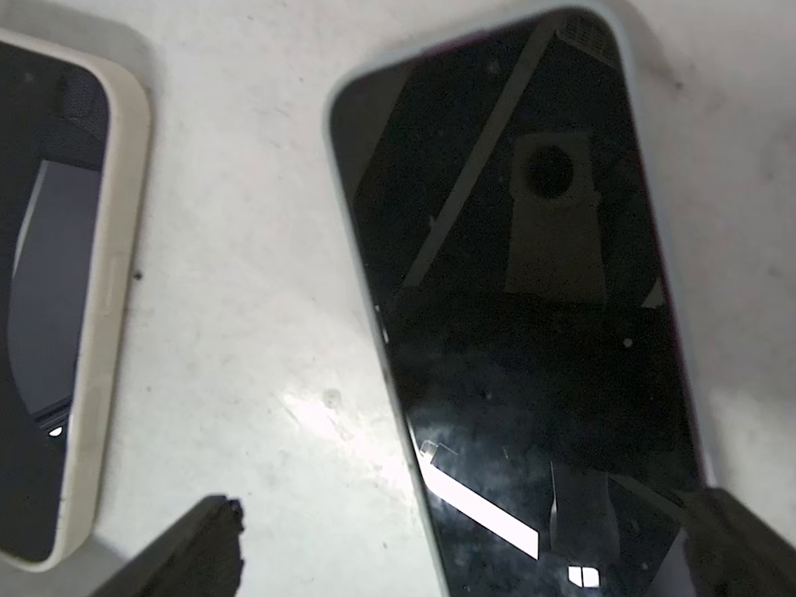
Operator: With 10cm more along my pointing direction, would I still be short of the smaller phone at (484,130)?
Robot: No.
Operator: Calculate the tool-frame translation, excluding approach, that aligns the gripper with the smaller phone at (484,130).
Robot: 0.5cm to the right / 6.1cm up.
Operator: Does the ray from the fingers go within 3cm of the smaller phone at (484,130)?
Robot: No.
